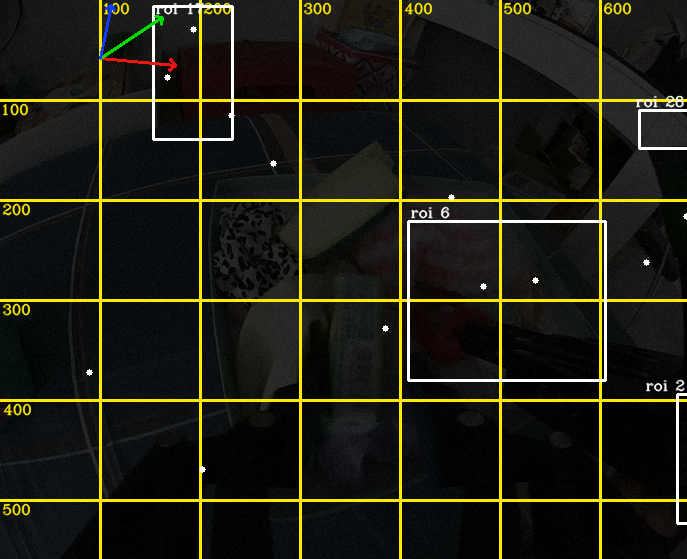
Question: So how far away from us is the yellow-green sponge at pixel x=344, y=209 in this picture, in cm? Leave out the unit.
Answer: 16.6

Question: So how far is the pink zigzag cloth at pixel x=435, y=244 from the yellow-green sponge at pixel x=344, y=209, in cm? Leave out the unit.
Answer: 7.1

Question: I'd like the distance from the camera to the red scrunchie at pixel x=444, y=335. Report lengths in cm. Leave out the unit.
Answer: 17.6

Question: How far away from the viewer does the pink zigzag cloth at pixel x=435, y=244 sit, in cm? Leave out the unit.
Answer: 20.0

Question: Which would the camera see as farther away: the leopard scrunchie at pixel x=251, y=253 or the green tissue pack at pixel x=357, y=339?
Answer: leopard scrunchie

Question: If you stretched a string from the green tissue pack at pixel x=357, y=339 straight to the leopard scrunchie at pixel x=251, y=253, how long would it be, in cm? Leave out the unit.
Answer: 9.8

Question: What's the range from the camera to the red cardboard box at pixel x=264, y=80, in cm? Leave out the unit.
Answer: 43.9

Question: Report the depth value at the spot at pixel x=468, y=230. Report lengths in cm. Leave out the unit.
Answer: 22.9

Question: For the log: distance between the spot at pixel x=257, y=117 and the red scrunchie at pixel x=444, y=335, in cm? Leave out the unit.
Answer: 37.0

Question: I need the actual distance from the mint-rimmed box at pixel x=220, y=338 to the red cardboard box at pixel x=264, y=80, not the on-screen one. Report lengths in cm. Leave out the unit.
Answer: 47.2

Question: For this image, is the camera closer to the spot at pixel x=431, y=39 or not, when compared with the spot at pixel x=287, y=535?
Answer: Nope

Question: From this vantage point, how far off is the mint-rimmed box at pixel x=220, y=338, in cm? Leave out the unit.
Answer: 15.7

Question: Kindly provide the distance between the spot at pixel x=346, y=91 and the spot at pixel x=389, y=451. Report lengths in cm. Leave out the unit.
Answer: 59.7

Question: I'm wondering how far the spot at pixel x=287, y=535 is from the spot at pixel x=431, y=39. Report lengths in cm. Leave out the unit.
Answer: 113.1

